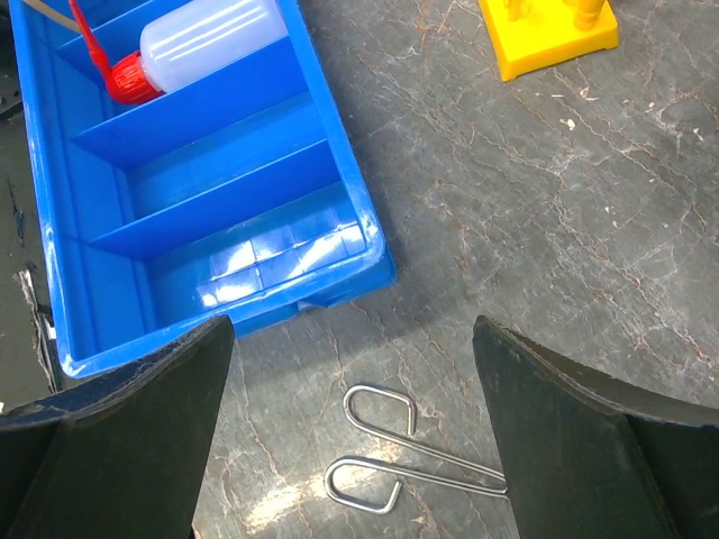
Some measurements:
**Would at least one of these be false in the camera view: 'the red cap near (128, 84) is left of the gripper', 'the gripper is right of the red cap near (128, 84)'?**
no

**Could the gripper sweep through the whole right half of the photo and hit the part of the blue divided bin near (206, 201)?**
no

**If the image were mistakenly rotated 180 degrees, which side of centre would the blue divided bin near (206, 201) land on, right or left?**
right

